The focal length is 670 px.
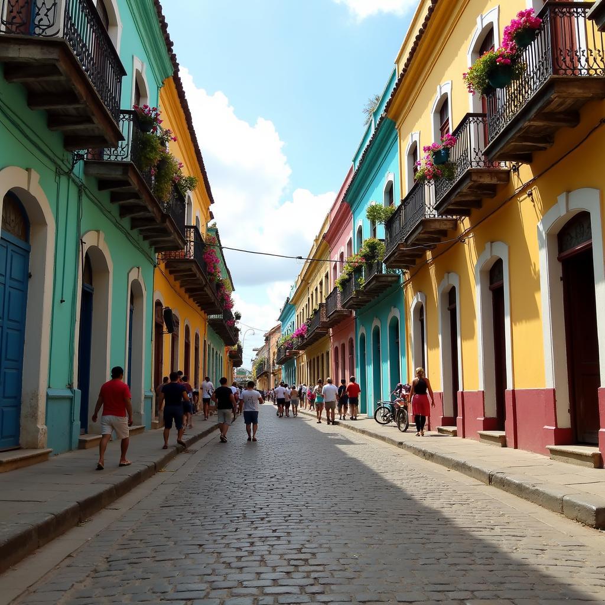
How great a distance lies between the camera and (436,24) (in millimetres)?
15289

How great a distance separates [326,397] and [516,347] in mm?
11323

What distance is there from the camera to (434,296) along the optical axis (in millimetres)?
16094

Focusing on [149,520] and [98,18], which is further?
[98,18]

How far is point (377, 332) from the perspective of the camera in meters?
23.7

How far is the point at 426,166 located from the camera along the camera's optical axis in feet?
44.8

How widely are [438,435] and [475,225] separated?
15.3 ft

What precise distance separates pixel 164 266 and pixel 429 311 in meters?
7.50

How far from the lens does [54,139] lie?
9781 mm

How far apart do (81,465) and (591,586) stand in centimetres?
680

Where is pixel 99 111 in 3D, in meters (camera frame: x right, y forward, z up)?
(-2.77, 9.09, 2.60)

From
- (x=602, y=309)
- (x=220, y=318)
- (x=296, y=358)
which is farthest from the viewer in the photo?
(x=296, y=358)

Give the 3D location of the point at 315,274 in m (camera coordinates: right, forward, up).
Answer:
(0.79, 41.38, 1.74)

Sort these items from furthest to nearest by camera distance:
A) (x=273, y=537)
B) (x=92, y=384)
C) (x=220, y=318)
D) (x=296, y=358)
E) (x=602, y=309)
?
(x=296, y=358), (x=220, y=318), (x=92, y=384), (x=602, y=309), (x=273, y=537)

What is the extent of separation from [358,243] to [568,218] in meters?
17.2

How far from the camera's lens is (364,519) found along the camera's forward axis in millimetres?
6156

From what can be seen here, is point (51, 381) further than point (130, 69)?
No

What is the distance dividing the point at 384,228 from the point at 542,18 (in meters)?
11.4

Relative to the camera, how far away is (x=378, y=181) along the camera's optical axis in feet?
74.0

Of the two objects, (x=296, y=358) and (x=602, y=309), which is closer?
(x=602, y=309)

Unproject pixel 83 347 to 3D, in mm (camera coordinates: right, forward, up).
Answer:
(-4143, 12602, -844)

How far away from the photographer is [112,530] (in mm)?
5910

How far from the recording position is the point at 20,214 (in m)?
9.40
